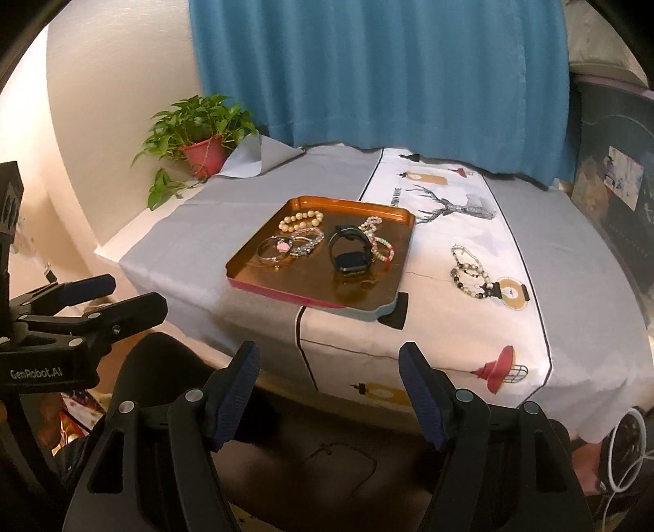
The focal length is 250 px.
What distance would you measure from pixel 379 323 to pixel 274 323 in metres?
0.13

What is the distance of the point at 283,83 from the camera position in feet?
2.17

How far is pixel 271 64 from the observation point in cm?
59.6

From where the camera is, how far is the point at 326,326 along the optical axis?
0.29 meters

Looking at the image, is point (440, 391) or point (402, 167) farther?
point (402, 167)

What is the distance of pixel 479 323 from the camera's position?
26.3 cm

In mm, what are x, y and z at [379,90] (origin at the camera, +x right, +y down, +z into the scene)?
(155, -559, 594)

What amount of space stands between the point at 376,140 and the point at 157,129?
2.319ft

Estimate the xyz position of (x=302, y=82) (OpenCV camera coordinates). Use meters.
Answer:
(-0.079, -0.611, 0.617)

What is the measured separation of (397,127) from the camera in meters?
0.68

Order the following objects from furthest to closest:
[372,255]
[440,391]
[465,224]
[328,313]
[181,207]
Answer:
[181,207] > [465,224] > [372,255] > [328,313] > [440,391]

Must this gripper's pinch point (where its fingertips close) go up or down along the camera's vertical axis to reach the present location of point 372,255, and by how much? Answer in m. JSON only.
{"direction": "up", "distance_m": 0.065}

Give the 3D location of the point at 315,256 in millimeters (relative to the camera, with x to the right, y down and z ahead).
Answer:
(-18, -31, 383)

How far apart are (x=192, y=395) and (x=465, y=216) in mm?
514

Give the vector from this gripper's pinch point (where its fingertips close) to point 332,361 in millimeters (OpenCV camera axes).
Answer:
(5, 72, 179)

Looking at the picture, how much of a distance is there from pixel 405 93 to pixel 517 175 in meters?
0.45

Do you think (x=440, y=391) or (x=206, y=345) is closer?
(x=440, y=391)

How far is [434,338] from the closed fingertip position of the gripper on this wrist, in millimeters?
178

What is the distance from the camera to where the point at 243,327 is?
33.7cm

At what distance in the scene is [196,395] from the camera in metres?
0.07

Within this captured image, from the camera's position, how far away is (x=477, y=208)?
459 millimetres

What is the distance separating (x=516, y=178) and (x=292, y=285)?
2.568 ft

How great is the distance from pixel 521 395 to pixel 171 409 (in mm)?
358

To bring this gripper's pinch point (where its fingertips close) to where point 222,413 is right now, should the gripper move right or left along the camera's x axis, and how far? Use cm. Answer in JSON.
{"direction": "left", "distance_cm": 3.5}

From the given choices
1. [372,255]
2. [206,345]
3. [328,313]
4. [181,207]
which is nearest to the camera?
[328,313]

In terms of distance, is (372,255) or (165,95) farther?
(165,95)

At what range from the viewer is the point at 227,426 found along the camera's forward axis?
6.9cm
